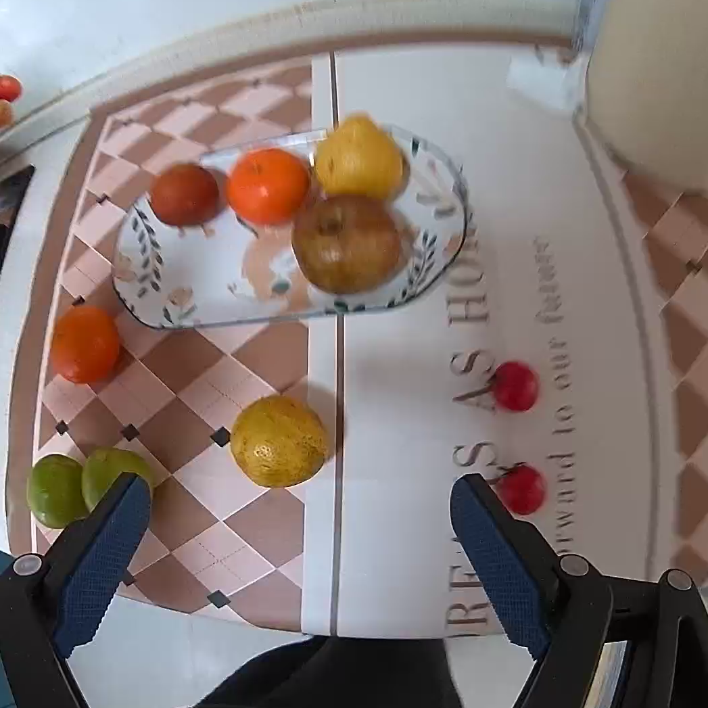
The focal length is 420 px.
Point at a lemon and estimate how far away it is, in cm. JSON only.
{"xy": [276, 440], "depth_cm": 22.1}
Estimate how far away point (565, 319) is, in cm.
24.1
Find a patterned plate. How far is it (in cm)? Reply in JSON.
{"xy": [220, 272], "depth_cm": 30.9}
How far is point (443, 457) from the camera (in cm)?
24.5
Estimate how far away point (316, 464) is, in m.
0.230
